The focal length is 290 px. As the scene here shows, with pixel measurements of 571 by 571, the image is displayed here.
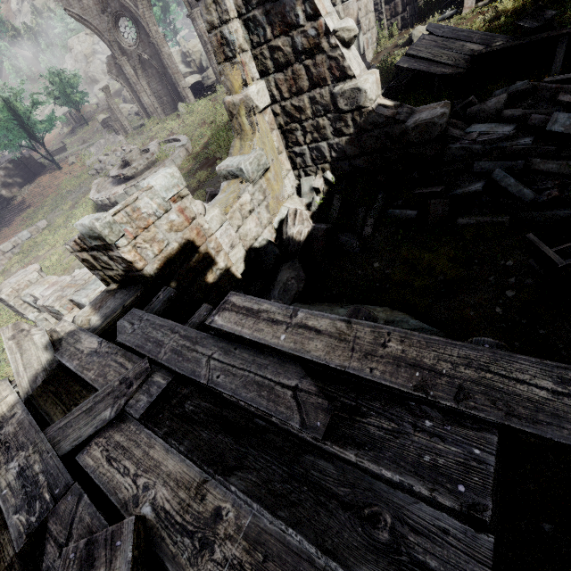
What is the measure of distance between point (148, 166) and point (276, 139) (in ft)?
38.6

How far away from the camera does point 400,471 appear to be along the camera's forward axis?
1.28 meters

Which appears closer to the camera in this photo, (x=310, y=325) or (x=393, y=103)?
(x=310, y=325)

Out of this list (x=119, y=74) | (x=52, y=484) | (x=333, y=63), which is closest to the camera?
(x=52, y=484)

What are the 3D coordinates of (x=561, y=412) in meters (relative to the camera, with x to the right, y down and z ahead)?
(1.18, 0.54, 1.22)

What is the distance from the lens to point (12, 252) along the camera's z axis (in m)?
17.5

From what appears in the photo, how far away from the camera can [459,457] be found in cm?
124

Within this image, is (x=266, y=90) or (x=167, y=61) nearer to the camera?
(x=266, y=90)

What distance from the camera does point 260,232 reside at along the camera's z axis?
19.7 feet

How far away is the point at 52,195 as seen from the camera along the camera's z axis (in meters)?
23.0

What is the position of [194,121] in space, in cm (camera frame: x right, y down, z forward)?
(-604, -1091, 1903)

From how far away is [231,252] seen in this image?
5020mm

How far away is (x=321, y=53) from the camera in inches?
198

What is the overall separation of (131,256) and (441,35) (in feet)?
32.1

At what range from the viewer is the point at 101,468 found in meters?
1.81

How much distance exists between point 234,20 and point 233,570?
708cm

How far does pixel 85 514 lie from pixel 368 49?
14.7 meters

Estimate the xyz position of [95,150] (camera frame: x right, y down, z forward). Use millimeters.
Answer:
(-17484, -12465, 26328)

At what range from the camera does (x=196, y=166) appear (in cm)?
1323

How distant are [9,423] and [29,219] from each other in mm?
26535

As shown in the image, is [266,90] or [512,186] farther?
[266,90]

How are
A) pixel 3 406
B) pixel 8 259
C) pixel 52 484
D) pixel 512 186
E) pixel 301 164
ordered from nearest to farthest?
pixel 52 484 < pixel 3 406 < pixel 512 186 < pixel 301 164 < pixel 8 259

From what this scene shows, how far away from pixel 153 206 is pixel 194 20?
23.9 meters
